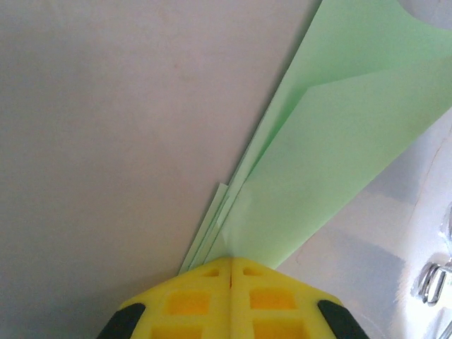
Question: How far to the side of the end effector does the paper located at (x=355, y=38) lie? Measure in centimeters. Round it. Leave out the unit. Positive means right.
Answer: 5

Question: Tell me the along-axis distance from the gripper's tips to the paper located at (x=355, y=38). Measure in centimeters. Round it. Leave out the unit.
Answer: 5

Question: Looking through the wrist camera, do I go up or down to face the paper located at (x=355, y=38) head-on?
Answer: up

